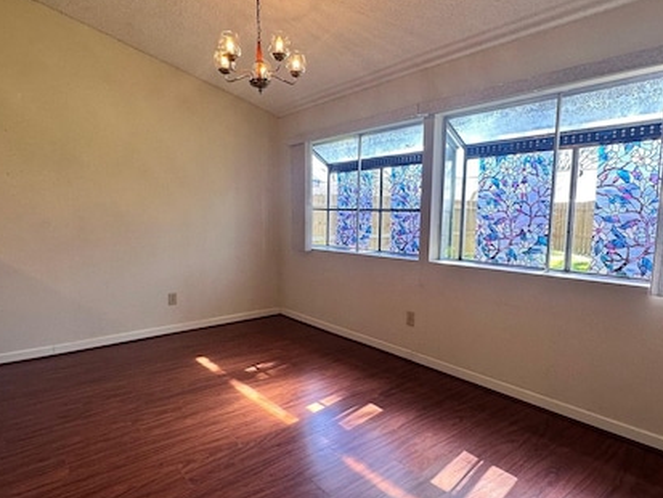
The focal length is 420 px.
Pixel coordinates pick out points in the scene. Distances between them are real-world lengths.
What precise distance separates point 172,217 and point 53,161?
111 centimetres

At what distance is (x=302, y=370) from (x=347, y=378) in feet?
1.31

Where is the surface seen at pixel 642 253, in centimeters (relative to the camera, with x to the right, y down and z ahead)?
(179, 3, 239)

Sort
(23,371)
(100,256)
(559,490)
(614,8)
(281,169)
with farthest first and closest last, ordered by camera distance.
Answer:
(281,169)
(100,256)
(23,371)
(614,8)
(559,490)

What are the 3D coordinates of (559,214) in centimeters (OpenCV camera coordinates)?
(148, -22, 273)

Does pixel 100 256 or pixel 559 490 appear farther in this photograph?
pixel 100 256

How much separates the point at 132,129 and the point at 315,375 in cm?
286

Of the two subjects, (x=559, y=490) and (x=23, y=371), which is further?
(x=23, y=371)

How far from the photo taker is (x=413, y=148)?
372 cm

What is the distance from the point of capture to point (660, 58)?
217 cm

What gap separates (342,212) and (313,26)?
6.24 feet

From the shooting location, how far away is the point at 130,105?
4.04m

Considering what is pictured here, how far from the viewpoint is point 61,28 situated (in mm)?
3667

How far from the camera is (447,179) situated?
3.39 meters

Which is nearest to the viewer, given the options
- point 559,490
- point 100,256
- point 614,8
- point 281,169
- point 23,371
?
point 559,490

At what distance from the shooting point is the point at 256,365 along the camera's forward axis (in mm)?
3535

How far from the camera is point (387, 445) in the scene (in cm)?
231

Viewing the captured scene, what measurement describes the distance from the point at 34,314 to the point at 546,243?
414 cm

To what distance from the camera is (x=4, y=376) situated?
3271 mm

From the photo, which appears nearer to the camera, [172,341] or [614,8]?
[614,8]

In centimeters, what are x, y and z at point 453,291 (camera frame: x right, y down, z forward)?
(95, 34, 326)

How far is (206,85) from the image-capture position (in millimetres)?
4491

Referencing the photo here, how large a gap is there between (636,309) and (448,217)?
144cm
